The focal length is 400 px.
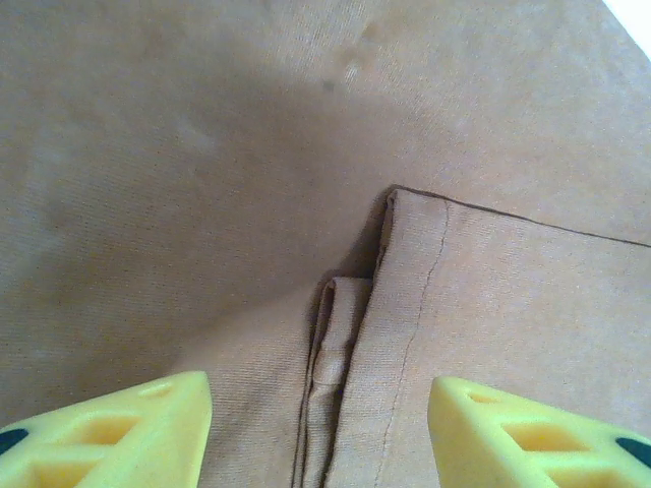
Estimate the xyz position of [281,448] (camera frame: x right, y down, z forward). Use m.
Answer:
(-0.013, 0.067, 0.133)

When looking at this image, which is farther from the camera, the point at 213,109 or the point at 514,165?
the point at 514,165

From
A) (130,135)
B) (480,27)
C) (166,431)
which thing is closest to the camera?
(166,431)

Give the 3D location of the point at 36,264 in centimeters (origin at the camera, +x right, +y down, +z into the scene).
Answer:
(-7.7, 0.5, 10.7)

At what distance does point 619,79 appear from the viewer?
0.616 feet

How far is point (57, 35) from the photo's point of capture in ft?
0.357

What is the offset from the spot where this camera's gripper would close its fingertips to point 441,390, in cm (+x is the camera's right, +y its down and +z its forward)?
(2.6, -0.4, -0.9)

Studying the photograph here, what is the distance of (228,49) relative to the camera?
0.126 metres

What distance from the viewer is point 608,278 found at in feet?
0.628

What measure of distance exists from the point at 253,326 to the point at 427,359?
68 millimetres

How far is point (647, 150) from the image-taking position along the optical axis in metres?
0.197

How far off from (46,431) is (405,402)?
0.393ft

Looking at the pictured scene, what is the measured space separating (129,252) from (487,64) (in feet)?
0.497

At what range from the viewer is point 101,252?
113 millimetres

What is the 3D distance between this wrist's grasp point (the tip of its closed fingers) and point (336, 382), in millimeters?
43

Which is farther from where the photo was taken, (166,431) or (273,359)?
(273,359)

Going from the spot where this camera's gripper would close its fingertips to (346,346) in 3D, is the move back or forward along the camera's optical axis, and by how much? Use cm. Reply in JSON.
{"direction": "forward", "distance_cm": 4.2}

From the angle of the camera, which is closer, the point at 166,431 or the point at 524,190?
the point at 166,431

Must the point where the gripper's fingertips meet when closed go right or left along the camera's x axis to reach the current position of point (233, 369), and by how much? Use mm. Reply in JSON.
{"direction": "left", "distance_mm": 28}

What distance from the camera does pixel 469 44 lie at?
157 millimetres

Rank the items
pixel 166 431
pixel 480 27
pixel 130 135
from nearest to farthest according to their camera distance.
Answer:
pixel 166 431 < pixel 130 135 < pixel 480 27

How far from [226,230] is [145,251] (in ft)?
0.081

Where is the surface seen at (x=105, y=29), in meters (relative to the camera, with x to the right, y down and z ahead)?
(-0.061, -0.063, 0.114)

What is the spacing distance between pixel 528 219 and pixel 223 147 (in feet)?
0.429

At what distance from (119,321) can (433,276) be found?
0.351ft

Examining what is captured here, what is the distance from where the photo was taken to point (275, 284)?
13.3cm

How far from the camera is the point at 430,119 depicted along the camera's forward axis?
0.153 meters
